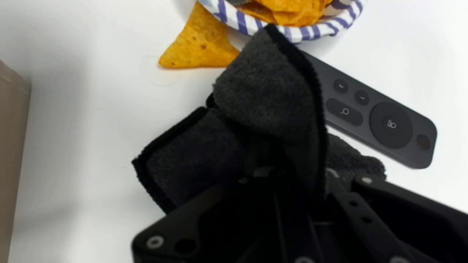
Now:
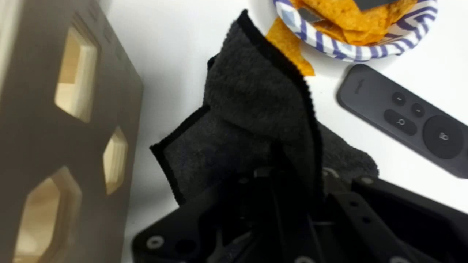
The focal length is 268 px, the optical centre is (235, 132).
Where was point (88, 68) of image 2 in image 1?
out of view
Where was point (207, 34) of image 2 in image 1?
[115, 23]
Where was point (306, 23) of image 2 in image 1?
[225, 3]
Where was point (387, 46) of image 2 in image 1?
[318, 26]
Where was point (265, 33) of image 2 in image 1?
[186, 19]
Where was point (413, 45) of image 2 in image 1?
[347, 25]
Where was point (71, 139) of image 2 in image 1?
out of view
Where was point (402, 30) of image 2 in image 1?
[336, 10]
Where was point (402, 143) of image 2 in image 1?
[348, 135]
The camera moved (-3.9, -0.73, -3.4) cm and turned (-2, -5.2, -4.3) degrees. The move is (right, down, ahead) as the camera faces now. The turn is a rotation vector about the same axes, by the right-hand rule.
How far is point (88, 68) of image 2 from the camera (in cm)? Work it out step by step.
Same point in image 1: out of view, so can't triangulate
Depth ≈ 12.7 cm
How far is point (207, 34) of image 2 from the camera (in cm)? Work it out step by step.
Same point in image 1: (115, 23)
Lens distortion: small
Corrected for the turn = (115, 23) rotated by (2, 5.2, 4.3) degrees = (150, 8)
Disparity in x = 150 - 207 = -57 px
Pixels from centre = 150 - 235 = -85 px
Depth = (focal length * move right - pixels from centre * move ahead) / disparity = (268 * (-3.9) - (-85) * (-3.4)) / (-57) = (-1045.2 - 289) / (-57) = -1334.2 / (-57) = 23.4 cm
